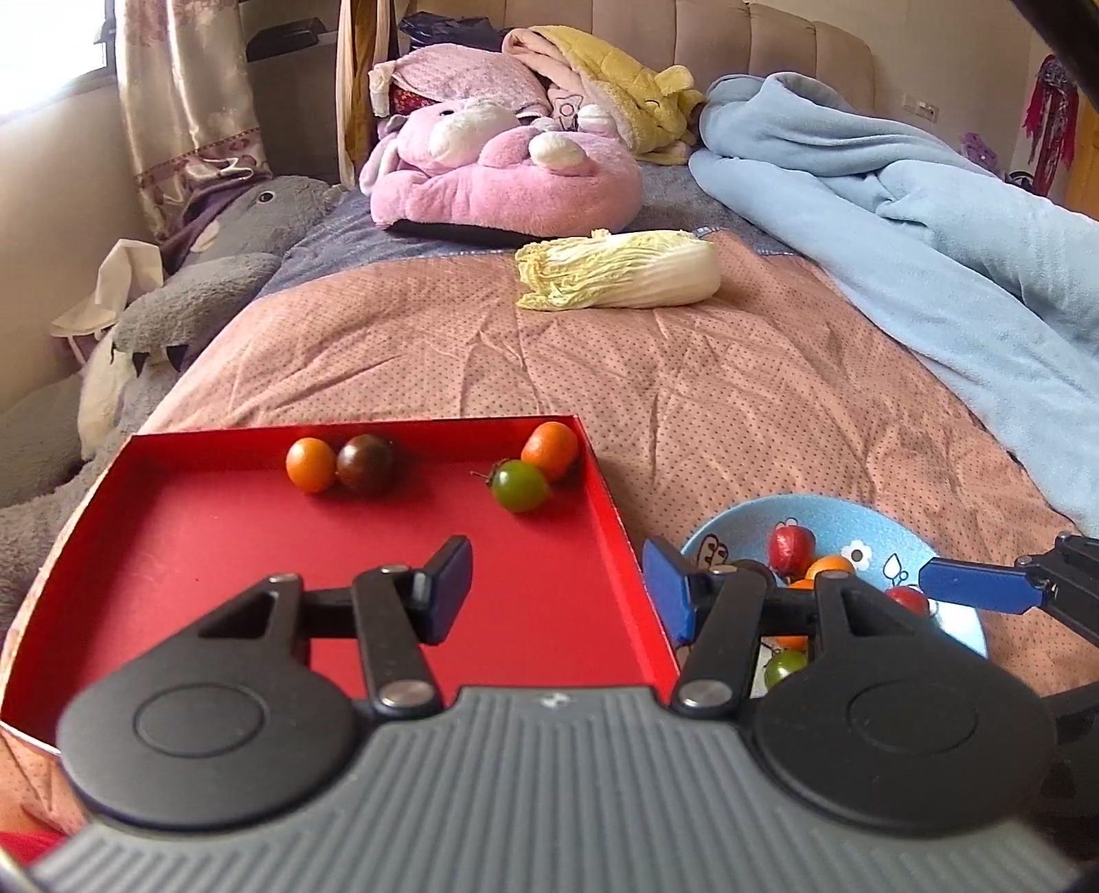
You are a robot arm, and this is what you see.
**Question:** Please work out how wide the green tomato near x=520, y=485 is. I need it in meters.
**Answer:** 0.034 m

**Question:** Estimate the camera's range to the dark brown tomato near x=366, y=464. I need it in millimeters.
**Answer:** 291 mm

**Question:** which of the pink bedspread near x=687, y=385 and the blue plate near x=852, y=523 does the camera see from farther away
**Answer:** the pink bedspread

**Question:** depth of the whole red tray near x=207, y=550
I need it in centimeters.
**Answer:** 25.2 cm

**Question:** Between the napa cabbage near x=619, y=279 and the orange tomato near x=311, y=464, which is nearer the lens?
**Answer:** the orange tomato

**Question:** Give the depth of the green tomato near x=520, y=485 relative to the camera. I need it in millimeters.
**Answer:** 296 mm

